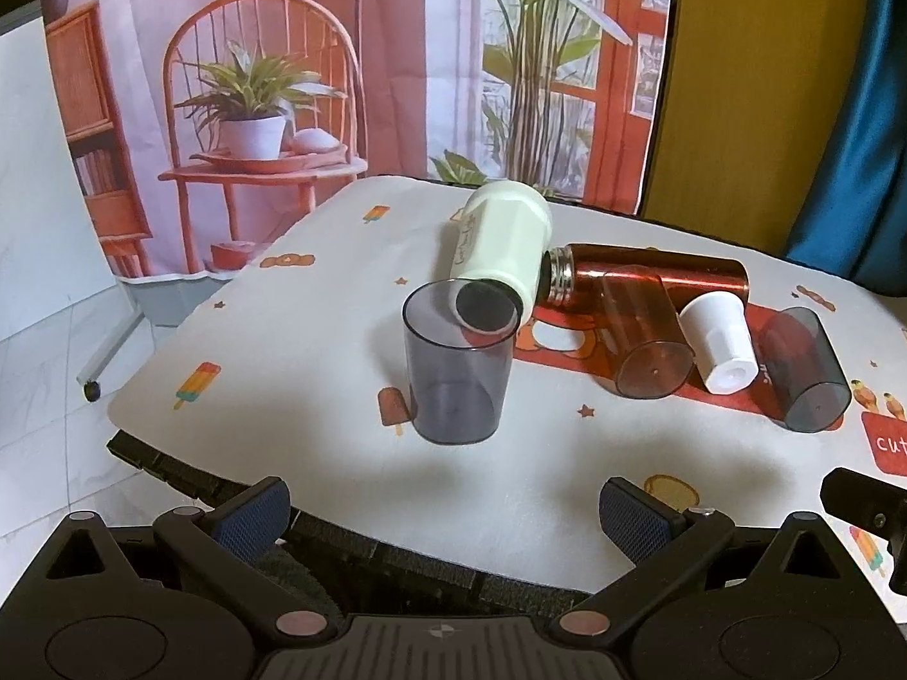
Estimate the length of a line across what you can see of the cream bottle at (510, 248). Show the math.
Actual size ≈ 7.6 cm
Endpoints: (458, 235), (542, 257)
Size in the image = √((542 - 458)² + (257 - 235)²) = 87 px
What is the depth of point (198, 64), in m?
0.67
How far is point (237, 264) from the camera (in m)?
0.98
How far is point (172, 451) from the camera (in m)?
0.31
